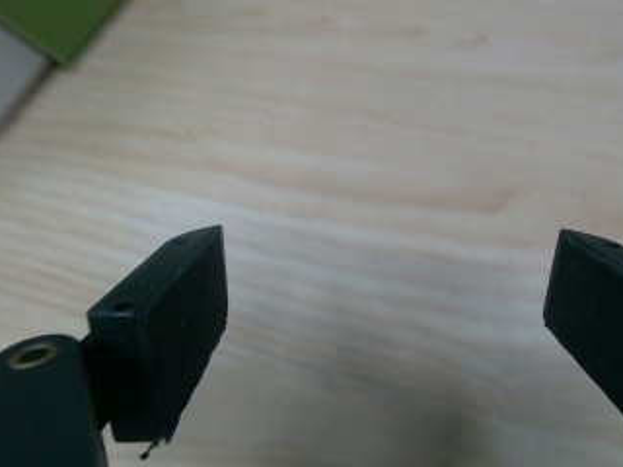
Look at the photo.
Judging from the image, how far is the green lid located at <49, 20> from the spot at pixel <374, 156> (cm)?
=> 15.7 centimeters
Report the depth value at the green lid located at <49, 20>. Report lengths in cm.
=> 19.6 centimeters
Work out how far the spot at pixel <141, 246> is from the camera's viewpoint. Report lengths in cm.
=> 15.9 centimeters
